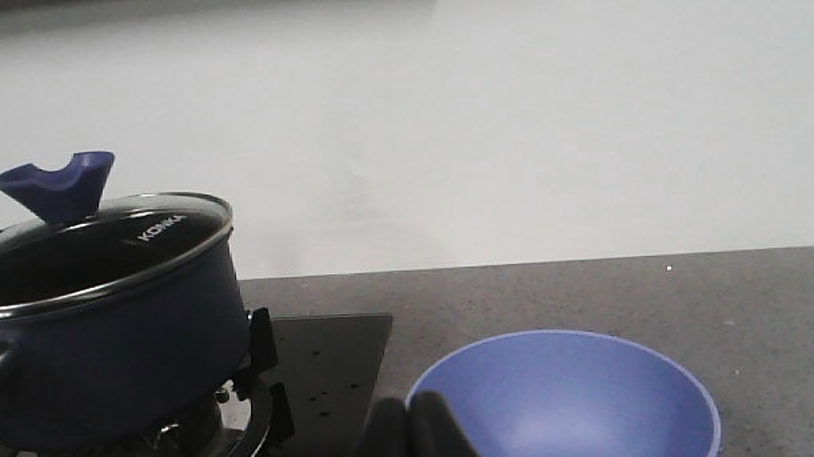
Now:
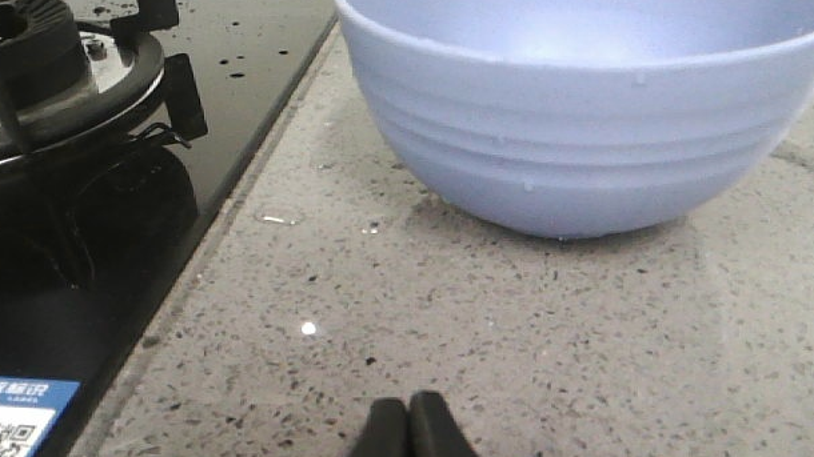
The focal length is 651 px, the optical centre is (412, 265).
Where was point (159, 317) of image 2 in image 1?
out of view
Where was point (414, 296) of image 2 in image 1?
out of view
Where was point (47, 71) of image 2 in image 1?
[200, 436]
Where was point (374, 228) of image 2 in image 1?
out of view
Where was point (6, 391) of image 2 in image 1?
out of view
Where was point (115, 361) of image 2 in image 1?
out of view
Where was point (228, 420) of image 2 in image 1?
out of view
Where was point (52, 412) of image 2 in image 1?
out of view
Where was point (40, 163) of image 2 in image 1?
out of view
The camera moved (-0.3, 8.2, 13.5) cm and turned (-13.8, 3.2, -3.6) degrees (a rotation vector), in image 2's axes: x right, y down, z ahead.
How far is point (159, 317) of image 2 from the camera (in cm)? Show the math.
Same point in image 1: out of view, so can't triangulate
Depth by eye ≈ 19.2 cm
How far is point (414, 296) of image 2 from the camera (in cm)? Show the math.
Same point in image 1: out of view, so can't triangulate
Depth by eye ≈ 19.8 cm
